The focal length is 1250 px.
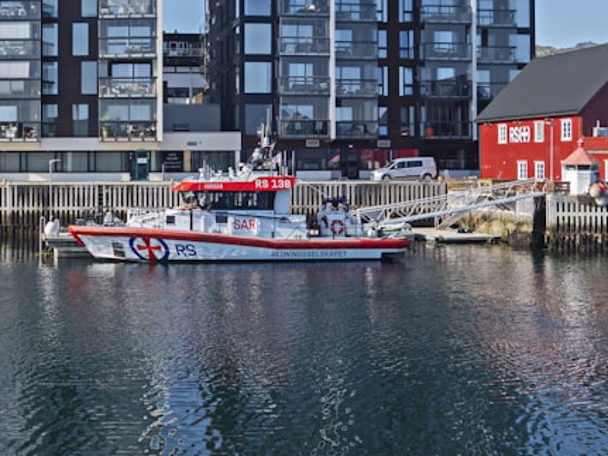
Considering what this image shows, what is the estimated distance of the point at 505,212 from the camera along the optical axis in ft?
256

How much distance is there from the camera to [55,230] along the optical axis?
71.3 metres

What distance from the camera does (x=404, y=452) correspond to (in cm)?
2598

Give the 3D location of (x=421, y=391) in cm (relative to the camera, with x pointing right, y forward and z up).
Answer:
(303, 3220, -424)

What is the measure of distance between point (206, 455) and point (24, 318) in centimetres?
2104

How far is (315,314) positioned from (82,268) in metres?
20.0

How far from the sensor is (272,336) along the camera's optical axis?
137 feet

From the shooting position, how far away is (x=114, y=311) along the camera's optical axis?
48061mm

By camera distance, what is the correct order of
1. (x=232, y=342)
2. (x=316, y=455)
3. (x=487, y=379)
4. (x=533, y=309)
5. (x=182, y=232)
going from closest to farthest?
(x=316, y=455), (x=487, y=379), (x=232, y=342), (x=533, y=309), (x=182, y=232)

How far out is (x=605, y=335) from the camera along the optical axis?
41.8 meters

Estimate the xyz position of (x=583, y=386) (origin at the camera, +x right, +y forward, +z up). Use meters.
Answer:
(7.45, 33.09, -4.21)

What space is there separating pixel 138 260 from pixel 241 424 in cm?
3937

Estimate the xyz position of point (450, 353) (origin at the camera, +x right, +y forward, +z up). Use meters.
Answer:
(4.48, 38.00, -3.83)

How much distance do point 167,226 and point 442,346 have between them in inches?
1206

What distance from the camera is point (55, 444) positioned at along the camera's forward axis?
26.8m

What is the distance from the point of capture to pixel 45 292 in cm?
5321

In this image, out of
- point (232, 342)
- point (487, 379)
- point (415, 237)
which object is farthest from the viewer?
point (415, 237)

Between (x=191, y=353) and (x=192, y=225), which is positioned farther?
(x=192, y=225)

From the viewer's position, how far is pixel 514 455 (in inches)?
1010

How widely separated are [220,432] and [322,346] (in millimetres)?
11974

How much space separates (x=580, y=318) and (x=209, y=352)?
15003 mm

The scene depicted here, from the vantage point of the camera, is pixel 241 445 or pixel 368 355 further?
pixel 368 355

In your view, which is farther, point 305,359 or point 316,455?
point 305,359
